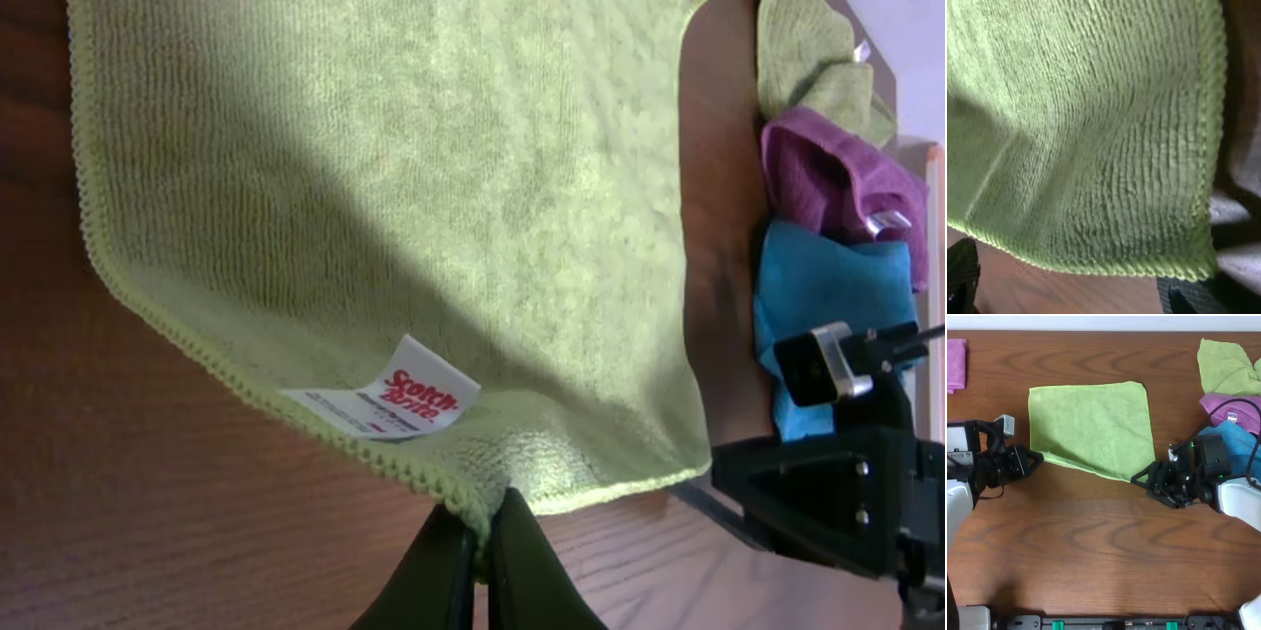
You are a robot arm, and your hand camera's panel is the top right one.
Input: how far is the cloth near (1067, 131) in front of gripper along the direction its pointing
Output: ~1 inch.
Input: hand lined up w/ the cloth near (1067, 131) to within 0.98 inches? Return a boolean.
Output: False
